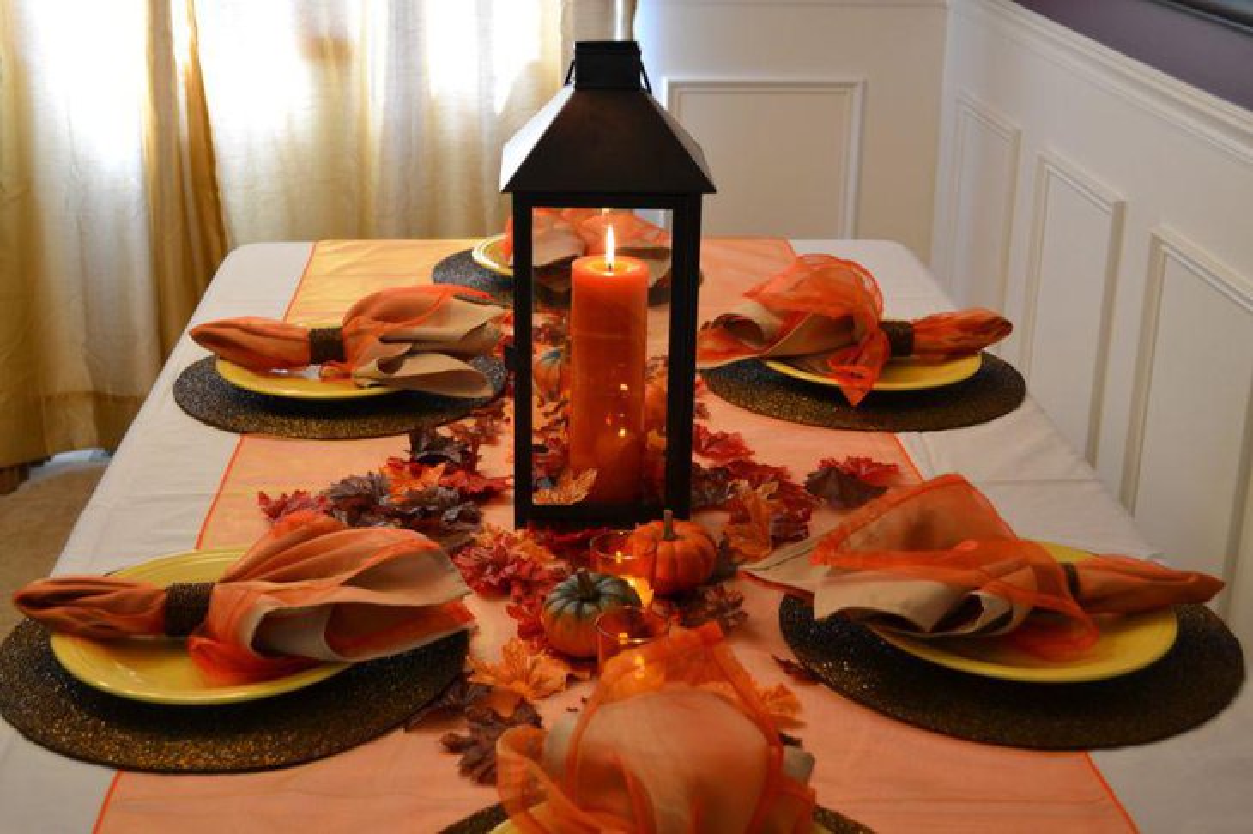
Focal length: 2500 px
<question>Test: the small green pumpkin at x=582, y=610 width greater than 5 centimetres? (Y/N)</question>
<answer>Y</answer>
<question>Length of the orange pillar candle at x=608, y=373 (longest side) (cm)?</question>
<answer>25.5 centimetres</answer>
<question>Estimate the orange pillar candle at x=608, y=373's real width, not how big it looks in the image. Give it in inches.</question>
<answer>2.7 inches</answer>
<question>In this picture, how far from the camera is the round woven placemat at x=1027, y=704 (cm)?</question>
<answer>206.9 centimetres</answer>
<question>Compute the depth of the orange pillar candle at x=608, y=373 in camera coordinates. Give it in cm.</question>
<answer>235.0 centimetres</answer>
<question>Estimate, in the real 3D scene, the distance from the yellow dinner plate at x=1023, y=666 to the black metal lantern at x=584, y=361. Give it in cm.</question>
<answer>52.0 centimetres</answer>
